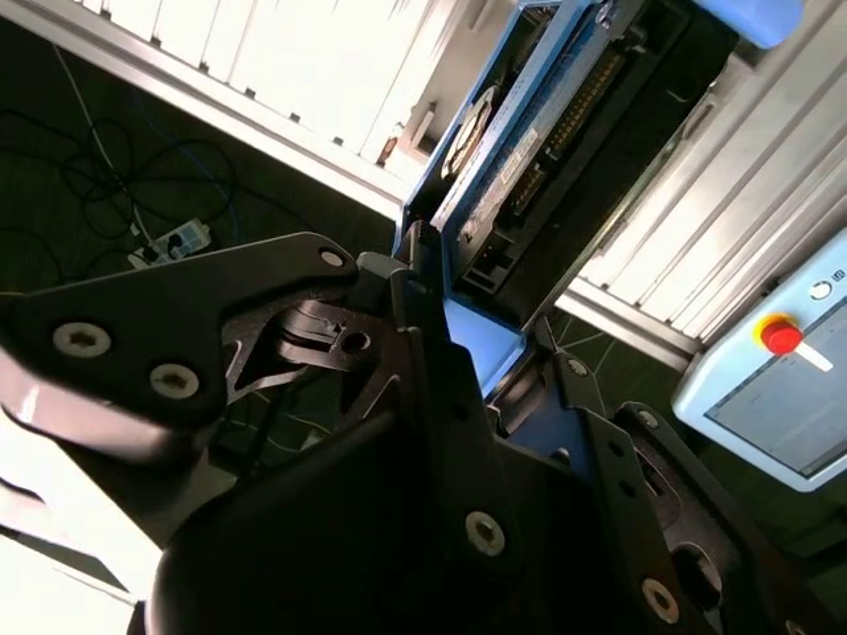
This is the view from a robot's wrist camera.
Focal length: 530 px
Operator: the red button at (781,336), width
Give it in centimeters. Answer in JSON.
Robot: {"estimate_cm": 3.0}
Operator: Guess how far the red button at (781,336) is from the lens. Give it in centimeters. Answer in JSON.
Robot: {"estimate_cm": 45.7}
